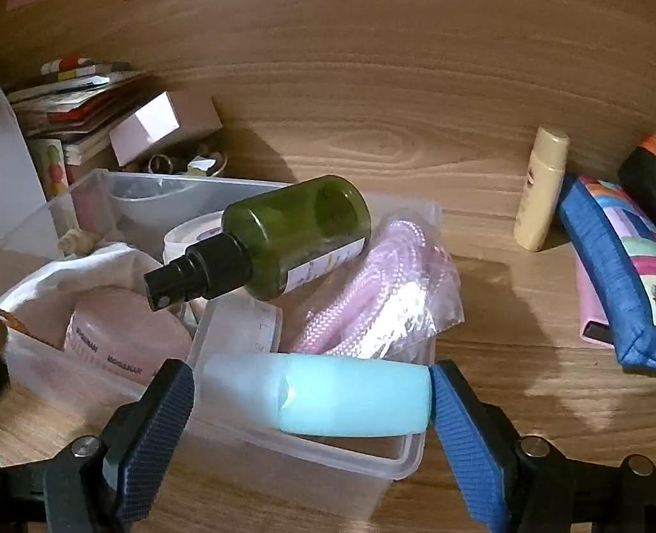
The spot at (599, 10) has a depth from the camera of 21.5 centimetres.
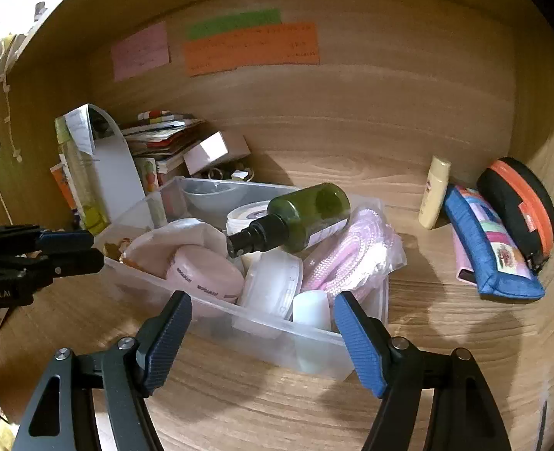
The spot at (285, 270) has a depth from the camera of 15.4 centimetres.
